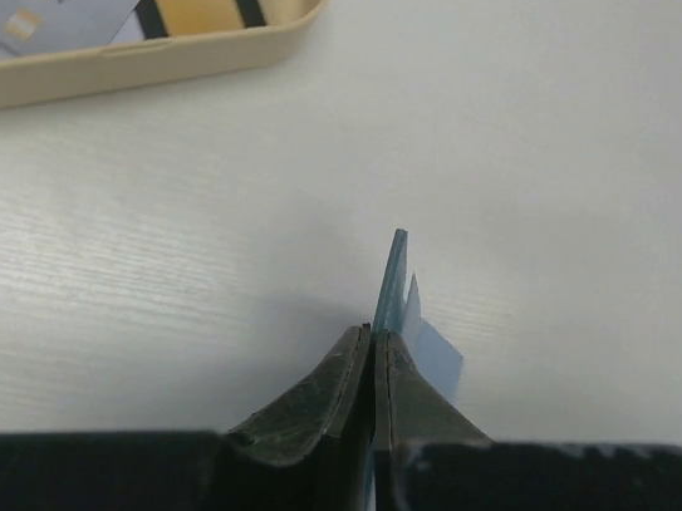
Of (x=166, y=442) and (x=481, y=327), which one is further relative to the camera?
(x=481, y=327)

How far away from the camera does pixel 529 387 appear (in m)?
0.302

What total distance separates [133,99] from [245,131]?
0.159 ft

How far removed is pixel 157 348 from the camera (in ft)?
0.779

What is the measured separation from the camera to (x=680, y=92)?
15.08 inches

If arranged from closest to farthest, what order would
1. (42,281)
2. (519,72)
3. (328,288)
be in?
(42,281), (328,288), (519,72)

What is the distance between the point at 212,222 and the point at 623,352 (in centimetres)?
26.3

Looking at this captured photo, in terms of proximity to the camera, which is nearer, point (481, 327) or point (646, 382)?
point (481, 327)

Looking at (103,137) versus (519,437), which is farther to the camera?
(519,437)

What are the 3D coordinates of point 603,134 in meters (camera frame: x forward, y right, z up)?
(0.349, 0.174, 0.080)

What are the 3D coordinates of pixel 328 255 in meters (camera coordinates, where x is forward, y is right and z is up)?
(0.270, -0.006, 0.000)

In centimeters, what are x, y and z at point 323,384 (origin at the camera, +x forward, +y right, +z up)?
(10.1, -0.3, -2.4)

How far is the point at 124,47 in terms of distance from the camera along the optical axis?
213 millimetres

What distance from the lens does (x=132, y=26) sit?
9.59 inches

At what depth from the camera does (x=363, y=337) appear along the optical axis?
134 mm

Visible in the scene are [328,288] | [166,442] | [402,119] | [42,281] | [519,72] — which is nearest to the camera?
[166,442]

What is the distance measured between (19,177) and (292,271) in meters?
0.115

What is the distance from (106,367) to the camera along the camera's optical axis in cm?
23.0

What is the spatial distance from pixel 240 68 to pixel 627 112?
0.262m

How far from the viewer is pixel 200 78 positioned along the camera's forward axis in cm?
25.9

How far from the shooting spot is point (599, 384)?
0.322 m

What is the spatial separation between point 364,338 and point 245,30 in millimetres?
160

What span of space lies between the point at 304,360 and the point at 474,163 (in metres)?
0.147
